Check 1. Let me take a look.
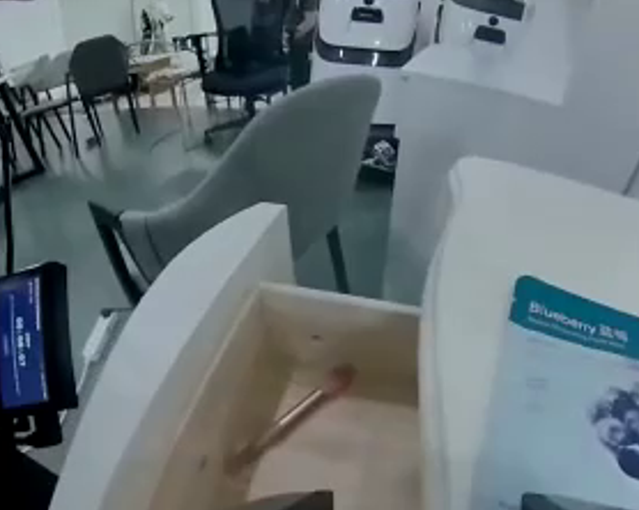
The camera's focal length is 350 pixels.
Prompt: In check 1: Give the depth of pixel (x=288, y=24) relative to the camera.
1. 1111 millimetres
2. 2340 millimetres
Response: 2. 2340 millimetres

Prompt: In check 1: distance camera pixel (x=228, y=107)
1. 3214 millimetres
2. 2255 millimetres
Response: 1. 3214 millimetres

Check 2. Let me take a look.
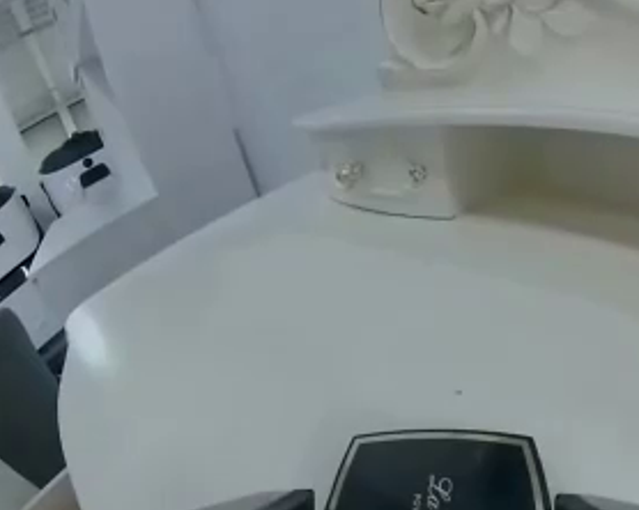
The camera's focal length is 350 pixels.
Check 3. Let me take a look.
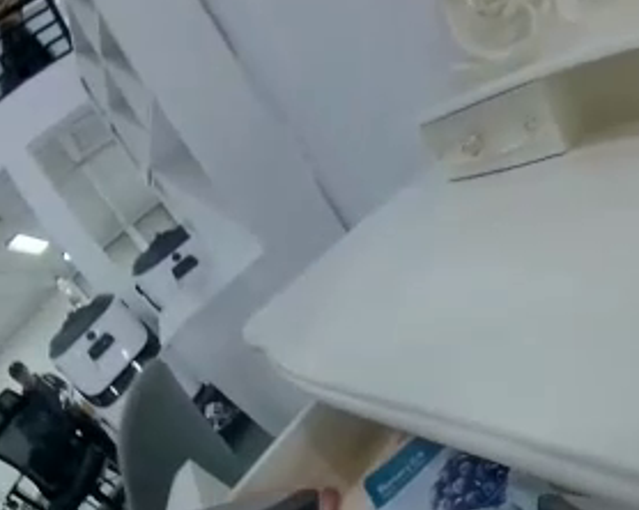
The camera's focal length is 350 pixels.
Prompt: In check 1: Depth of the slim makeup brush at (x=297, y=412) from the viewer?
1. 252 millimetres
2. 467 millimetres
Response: 1. 252 millimetres

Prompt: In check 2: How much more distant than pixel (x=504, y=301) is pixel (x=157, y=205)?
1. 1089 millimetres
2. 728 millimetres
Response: 2. 728 millimetres

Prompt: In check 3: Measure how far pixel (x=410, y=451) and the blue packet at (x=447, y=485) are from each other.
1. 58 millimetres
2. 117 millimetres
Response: 1. 58 millimetres

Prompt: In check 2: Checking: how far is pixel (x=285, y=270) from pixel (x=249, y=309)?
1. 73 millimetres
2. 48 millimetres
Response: 2. 48 millimetres

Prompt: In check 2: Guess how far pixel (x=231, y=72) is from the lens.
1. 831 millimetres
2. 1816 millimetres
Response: 1. 831 millimetres

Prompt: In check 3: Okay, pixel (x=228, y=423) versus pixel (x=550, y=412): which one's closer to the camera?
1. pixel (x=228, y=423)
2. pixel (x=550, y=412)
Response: 2. pixel (x=550, y=412)

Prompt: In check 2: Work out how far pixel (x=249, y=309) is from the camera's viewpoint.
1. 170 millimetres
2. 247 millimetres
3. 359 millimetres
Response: 2. 247 millimetres

